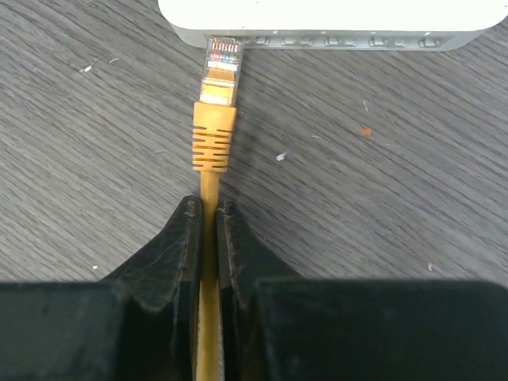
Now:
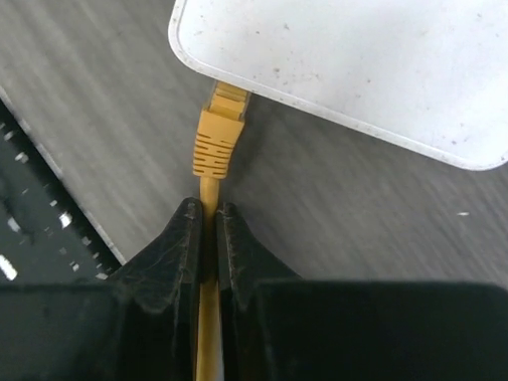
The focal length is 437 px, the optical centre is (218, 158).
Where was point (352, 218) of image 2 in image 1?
hidden
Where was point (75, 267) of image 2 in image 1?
out of view
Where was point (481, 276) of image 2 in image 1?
hidden
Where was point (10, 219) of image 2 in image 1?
out of view
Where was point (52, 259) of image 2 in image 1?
out of view
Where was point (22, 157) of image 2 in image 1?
out of view
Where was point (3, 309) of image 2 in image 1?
on the gripper
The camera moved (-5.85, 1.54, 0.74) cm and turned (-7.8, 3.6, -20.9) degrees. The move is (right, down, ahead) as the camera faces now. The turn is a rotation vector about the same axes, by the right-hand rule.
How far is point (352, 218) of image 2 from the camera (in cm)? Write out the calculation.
Same point in image 1: hidden, so can't triangulate
Depth by eye: about 14.8 cm
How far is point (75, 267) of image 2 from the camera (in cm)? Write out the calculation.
Same point in image 1: out of view, so can't triangulate
Depth by eye: about 15.6 cm
